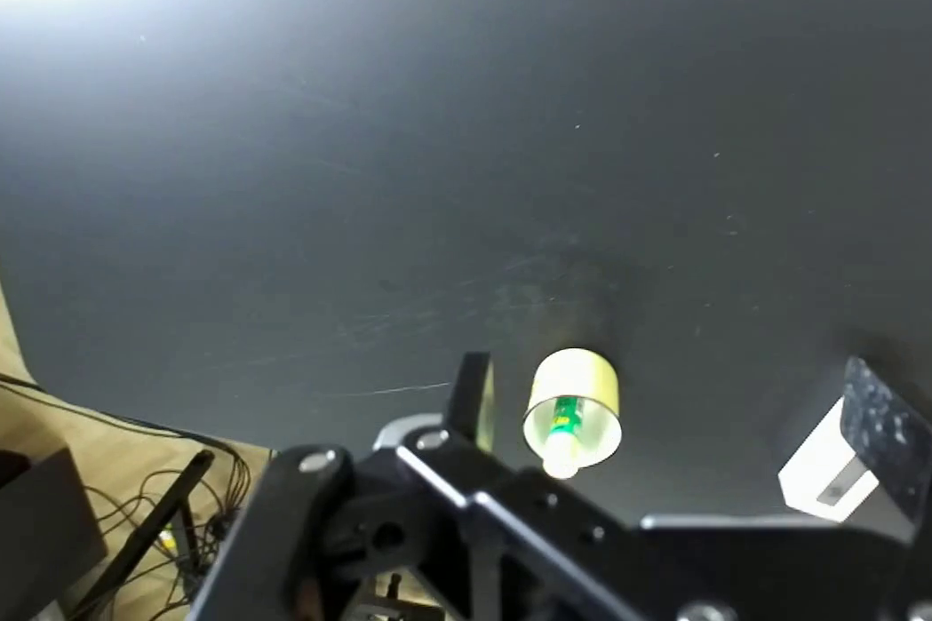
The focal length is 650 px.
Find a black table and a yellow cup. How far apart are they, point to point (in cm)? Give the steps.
Black table: pixel (687, 203), depth ≈ 58.1 cm
Yellow cup: pixel (574, 373), depth ≈ 63.5 cm
Difference in the image plane ≈ 18.5 cm
Depth difference = 63.5 − 58.1 = 5.4 cm
Straight-line distance = √(difference in the image plane² + depth difference²) = √(18.5² + 5.4²) = 19.3 cm
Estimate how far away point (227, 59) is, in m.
0.56
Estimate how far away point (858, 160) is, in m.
0.55
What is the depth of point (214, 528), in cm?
203.6
